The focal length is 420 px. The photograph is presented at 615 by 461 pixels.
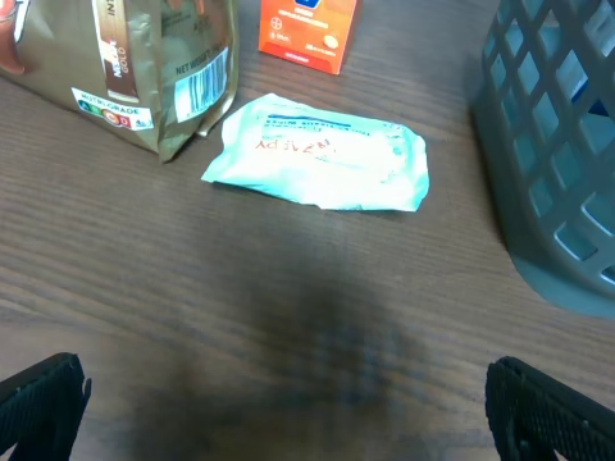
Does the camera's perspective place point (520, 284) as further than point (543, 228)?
Yes

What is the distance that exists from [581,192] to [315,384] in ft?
0.469

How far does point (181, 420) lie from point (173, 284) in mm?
65

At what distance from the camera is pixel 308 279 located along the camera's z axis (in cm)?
22.3

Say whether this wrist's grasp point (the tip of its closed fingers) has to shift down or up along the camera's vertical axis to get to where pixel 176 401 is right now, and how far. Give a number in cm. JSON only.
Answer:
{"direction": "down", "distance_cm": 4.1}

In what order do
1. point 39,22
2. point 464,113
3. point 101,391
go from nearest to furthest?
point 101,391 < point 39,22 < point 464,113

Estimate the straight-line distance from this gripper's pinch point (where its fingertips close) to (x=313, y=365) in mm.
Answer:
107

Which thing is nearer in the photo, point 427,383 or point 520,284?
point 427,383

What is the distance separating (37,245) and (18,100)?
0.120 m

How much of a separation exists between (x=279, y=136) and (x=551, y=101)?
0.447ft

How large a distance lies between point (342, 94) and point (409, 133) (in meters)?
0.081

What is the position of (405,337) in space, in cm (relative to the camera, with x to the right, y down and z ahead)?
(4.9, 5.4, 21.3)

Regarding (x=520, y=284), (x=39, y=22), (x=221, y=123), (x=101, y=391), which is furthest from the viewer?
(x=221, y=123)

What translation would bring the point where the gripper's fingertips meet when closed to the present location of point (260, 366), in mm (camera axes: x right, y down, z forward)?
(-16, 30, 98)

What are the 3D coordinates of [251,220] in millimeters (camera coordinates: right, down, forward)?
(-32, -6, 239)

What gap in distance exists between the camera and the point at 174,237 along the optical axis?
224mm

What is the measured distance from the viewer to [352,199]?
241 millimetres

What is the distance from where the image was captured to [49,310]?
0.625 ft

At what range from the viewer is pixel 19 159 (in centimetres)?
23.7

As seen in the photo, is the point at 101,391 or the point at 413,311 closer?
the point at 101,391

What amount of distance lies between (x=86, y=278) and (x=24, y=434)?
0.465ft

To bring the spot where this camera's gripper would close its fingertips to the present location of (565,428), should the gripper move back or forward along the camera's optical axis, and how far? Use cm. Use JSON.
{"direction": "back", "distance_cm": 2.4}

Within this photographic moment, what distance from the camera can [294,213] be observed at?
246mm

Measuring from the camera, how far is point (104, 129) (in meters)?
0.260

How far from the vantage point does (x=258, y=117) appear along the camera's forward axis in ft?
0.820

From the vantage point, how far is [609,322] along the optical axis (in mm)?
237

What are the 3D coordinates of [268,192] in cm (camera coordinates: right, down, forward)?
(-2.3, -2.2, 24.3)
